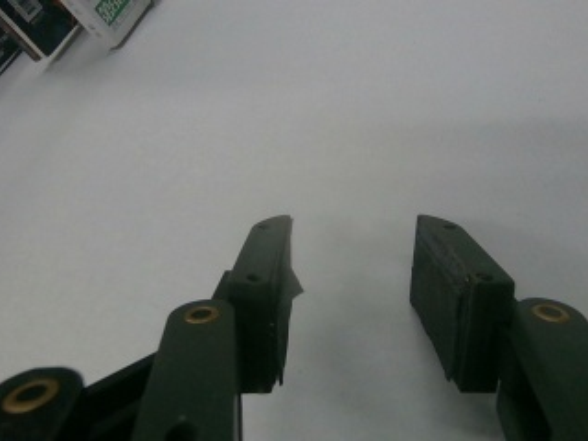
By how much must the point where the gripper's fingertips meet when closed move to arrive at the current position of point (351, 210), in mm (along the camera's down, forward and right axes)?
(-10, 24, 4)

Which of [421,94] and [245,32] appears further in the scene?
[245,32]

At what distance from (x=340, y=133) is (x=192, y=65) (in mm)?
127

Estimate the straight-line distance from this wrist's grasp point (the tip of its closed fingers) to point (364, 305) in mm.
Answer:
20

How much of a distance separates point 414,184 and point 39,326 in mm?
167

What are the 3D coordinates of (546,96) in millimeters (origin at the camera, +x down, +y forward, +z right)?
(-40, 123, 81)

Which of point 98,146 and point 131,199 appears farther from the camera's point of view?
point 98,146

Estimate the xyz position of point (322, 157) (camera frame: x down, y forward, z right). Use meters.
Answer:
(-0.024, 0.154, 0.011)

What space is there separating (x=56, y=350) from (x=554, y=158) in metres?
0.19

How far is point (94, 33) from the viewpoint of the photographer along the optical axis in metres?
0.29

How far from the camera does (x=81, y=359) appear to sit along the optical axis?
0.16m

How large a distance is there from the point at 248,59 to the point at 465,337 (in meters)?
0.19

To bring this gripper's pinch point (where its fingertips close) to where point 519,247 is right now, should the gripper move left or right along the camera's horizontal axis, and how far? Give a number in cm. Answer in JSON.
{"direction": "right", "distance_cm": 4.5}

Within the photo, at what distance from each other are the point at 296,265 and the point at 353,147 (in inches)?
1.96

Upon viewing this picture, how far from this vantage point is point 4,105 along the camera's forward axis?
351 millimetres

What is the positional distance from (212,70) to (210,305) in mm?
185

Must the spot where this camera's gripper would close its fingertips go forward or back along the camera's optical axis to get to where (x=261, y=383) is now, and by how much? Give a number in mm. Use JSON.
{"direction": "back", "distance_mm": 36}

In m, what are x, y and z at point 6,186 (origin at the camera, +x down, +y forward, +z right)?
(-0.022, 0.266, -0.184)

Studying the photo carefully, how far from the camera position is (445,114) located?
13.8 centimetres

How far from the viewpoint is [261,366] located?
0.246 feet

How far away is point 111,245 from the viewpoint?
185mm

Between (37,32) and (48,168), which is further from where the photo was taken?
(37,32)

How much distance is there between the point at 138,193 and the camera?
19.5cm

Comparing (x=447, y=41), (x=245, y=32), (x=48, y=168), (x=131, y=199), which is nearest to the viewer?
(x=447, y=41)

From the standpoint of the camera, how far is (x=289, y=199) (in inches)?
5.92

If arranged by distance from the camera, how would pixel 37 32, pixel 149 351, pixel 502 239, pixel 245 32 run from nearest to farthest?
pixel 502 239 < pixel 149 351 < pixel 245 32 < pixel 37 32

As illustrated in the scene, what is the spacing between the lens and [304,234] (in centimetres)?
13.9
